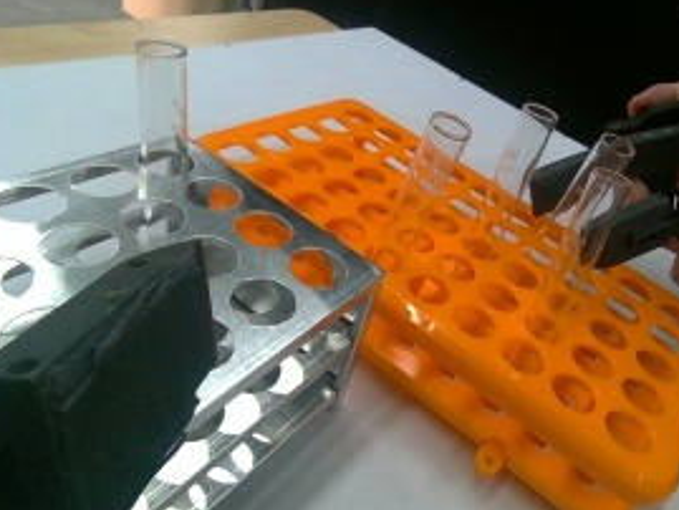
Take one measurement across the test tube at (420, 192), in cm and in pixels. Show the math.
Real span ≈ 1.5 cm
Opposite edges: (402, 184), (438, 200)
Span in pixels = √((438 − 402)² + (200 − 184)²) = 39 px
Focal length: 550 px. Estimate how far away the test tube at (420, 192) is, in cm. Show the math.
Depth = focal length × real span ÷ span in pixels = 550 × 1.5 ÷ 39 = 21.2 cm
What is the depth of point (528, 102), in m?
1.195
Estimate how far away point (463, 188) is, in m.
0.291
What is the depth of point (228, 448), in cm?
15.2
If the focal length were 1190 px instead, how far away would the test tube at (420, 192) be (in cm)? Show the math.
Depth = focal length × real span ÷ span in pixels = 1190 × 1.5 ÷ 39 = 45.8 cm
